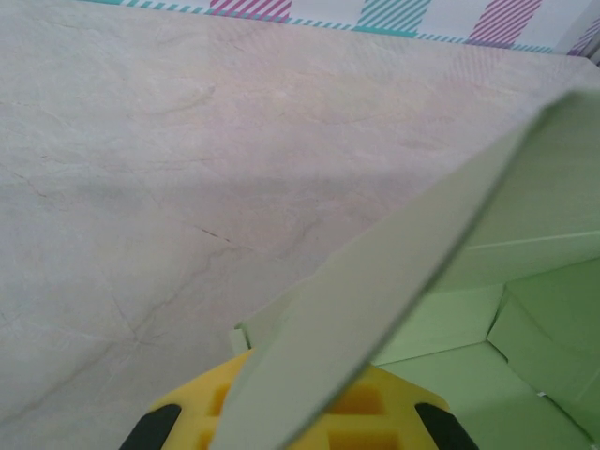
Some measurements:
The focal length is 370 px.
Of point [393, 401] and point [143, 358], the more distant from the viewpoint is point [143, 358].
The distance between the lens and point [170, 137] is 24.7 cm.
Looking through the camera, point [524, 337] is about 18.3 cm away.
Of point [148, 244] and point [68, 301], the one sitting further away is point [148, 244].
